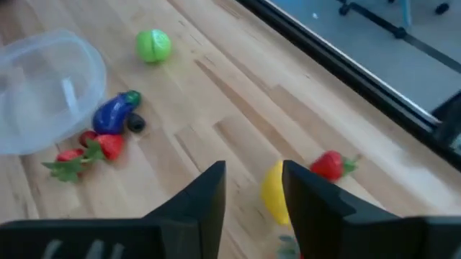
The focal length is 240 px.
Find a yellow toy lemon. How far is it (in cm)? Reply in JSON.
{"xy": [272, 195], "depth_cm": 23.9}
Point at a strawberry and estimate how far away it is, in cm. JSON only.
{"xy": [332, 166], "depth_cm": 24.8}
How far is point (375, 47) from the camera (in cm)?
160.4
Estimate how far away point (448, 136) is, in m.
0.27
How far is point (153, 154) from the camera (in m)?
0.30
